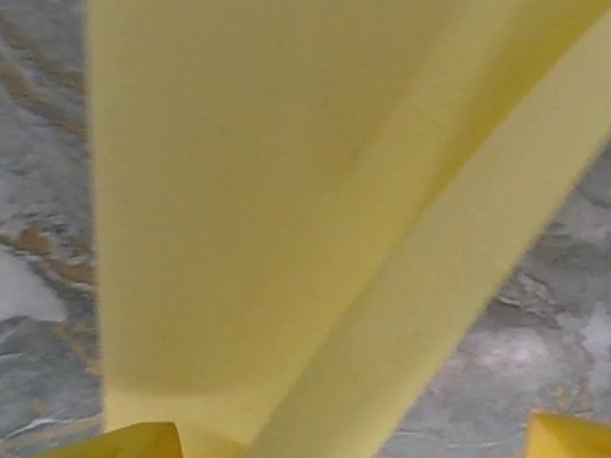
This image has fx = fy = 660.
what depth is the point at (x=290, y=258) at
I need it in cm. Around 10.9 cm.
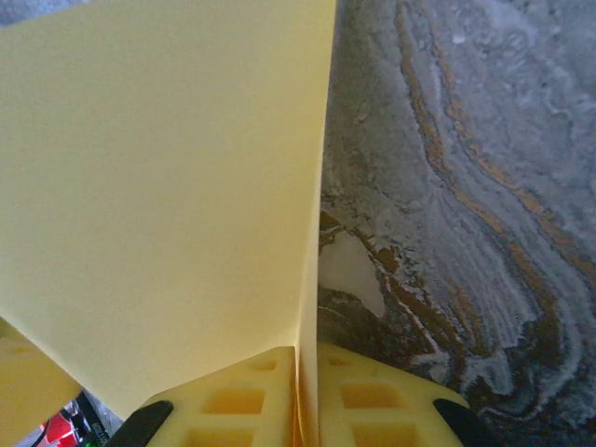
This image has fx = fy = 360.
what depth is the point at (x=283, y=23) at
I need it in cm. Around 8.6 cm.
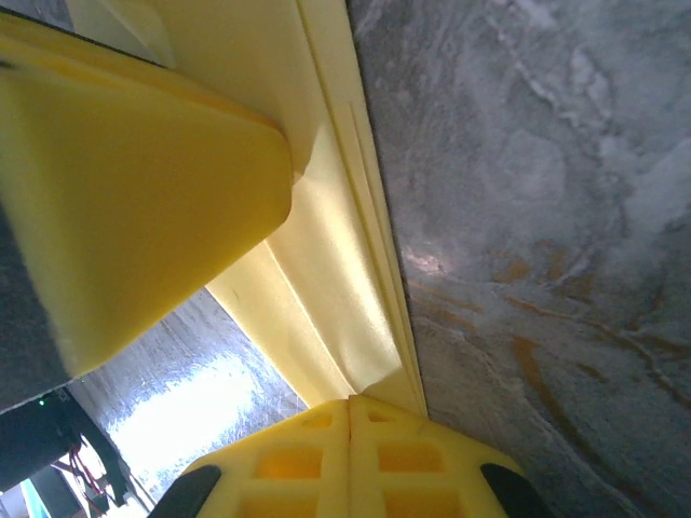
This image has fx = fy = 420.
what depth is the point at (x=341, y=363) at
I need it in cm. Around 9.1 cm.
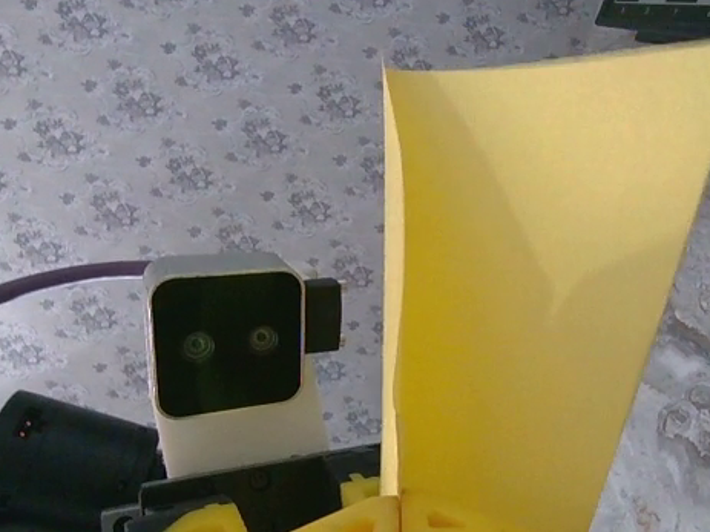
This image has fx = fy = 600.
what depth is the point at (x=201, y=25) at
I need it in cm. Around 59.4 cm.
